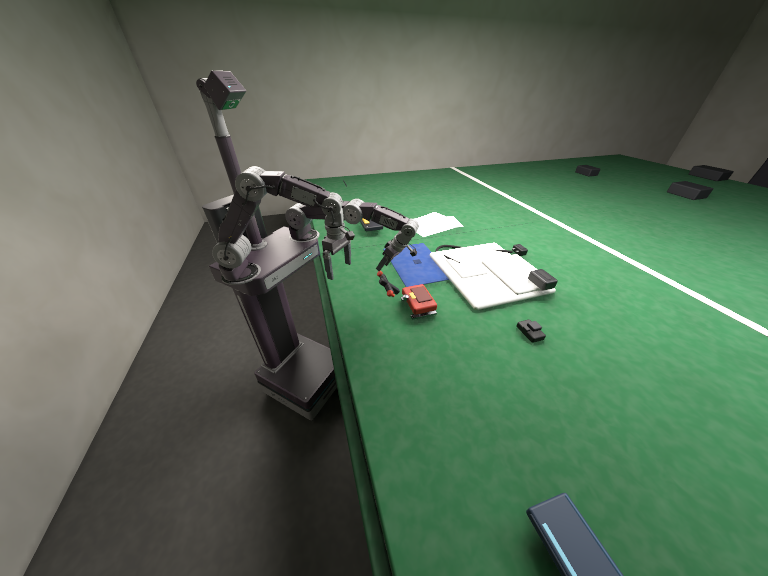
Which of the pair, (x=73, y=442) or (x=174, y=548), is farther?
(x=73, y=442)

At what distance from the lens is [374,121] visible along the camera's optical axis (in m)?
3.903

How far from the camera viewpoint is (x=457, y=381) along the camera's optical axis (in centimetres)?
112.6

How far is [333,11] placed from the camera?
311.7 cm

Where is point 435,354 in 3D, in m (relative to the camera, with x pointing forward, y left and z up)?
(1.235, -0.235, -0.304)

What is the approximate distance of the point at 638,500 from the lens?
81.1 centimetres

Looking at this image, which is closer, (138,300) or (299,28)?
(138,300)

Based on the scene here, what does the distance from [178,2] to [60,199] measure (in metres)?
2.579

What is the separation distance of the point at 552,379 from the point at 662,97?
7185 mm

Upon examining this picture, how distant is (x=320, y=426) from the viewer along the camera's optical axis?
1683 millimetres

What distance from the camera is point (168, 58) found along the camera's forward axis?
9.700 feet

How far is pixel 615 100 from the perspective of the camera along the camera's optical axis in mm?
4826

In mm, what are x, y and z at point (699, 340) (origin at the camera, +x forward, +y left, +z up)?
(1310, -1529, -254)

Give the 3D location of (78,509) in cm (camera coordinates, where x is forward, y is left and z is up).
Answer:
(135.5, 153.2, -111.1)

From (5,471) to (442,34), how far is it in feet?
17.483

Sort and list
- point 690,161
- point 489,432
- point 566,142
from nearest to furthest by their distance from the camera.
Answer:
point 489,432 → point 566,142 → point 690,161

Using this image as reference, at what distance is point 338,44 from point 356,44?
22.5cm

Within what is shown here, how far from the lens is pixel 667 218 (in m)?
2.456

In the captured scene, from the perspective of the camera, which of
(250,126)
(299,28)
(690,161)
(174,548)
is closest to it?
(174,548)

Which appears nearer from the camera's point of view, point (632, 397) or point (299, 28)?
point (632, 397)

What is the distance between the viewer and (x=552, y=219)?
2414 millimetres

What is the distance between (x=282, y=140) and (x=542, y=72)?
4.091 metres

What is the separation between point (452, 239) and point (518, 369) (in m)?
1.193
